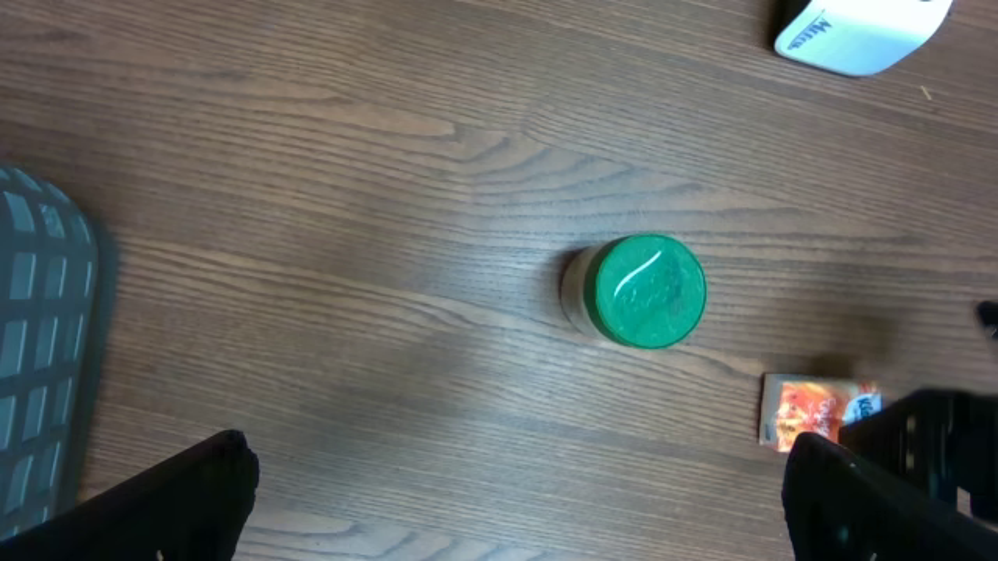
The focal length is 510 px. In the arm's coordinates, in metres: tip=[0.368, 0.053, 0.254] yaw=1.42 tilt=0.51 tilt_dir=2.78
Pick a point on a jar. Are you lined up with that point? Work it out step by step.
Jar: pixel (635, 279)
Where the gripper would land: (455, 346)
Offset right in the image ≈ 0.096 m
Offset up in the image ≈ 0.043 m
Image right, in the arm's axes = (cos(yaw), sin(yaw)) = (cos(1.42), sin(1.42)) = (0.150, 0.989)
Image up, in the arm's axes = (-sin(yaw), cos(yaw)) = (-0.989, 0.150)
Move = offset right × image right + offset up × image up = 0.096 × (0.150, 0.989) + 0.043 × (-0.989, 0.150) = (-0.028, 0.101) m
Goal = tip + move = (0.368, 0.053) + (-0.028, 0.101) = (0.340, 0.154) m
Distance to move = √((-0.028)² + 0.101²) = 0.105 m
Lined up (within 0.02 m)? 0.105 ≥ 0.02, so no
